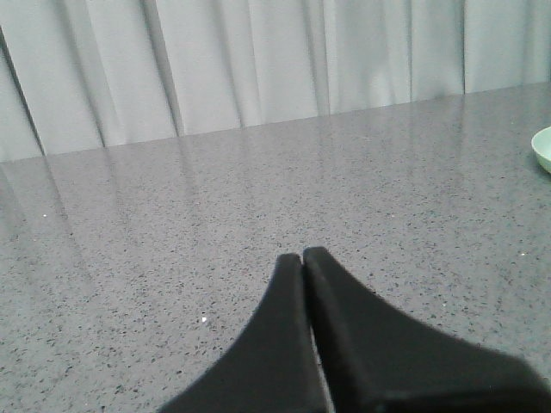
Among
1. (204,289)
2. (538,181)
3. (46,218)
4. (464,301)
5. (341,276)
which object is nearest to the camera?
(341,276)

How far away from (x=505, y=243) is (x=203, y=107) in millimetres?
499

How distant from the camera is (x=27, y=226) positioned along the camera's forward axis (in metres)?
0.49

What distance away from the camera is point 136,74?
0.69 meters

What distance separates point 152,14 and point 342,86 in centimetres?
32.2

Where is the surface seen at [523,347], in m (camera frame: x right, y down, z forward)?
(0.152, 0.094, 0.249)

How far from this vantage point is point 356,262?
34.4cm

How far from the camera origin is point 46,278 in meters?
0.38

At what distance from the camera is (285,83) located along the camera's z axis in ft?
2.27

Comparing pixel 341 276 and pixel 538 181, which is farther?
pixel 538 181

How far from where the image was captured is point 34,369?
0.28 meters

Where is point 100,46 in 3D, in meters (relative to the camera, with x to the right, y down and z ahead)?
(-0.257, -0.221, 0.662)

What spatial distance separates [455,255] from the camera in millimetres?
338

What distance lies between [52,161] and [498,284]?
0.66 metres

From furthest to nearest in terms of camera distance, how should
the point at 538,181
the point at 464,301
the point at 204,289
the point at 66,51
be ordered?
the point at 66,51 → the point at 538,181 → the point at 204,289 → the point at 464,301

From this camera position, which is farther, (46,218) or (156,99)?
(156,99)

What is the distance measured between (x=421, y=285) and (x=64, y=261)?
0.32 metres

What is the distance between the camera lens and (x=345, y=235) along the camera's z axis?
0.39 meters

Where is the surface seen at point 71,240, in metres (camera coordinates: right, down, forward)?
(-0.201, 0.055, 0.441)

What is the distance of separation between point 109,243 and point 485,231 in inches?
13.81

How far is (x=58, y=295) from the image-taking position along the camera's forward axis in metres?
0.35

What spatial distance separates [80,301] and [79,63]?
18.19 inches

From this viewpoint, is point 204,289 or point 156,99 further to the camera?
point 156,99
